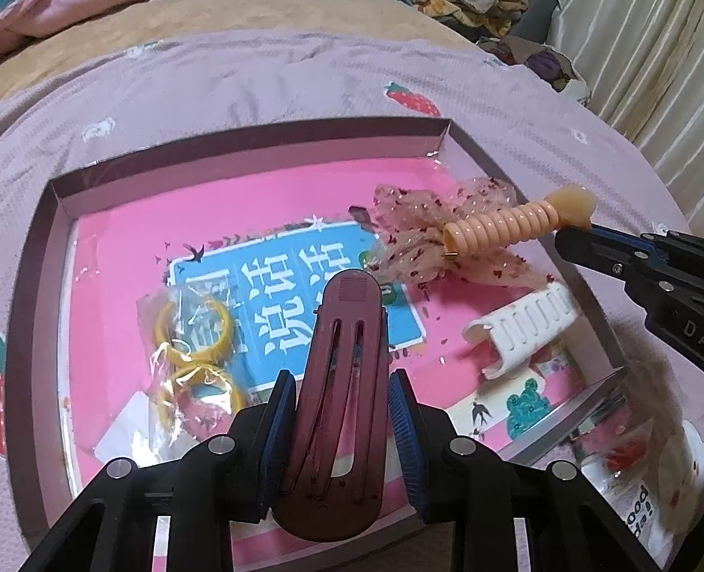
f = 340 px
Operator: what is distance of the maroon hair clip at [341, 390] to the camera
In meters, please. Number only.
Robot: 0.114
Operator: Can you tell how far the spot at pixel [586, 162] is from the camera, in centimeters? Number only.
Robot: 33.8
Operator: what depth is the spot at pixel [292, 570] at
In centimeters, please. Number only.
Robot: 8.7
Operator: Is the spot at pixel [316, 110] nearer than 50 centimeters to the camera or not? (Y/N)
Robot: Y
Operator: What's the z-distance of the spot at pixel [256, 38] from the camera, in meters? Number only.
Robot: 0.369
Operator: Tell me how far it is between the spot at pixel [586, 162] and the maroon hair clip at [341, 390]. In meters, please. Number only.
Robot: 0.419
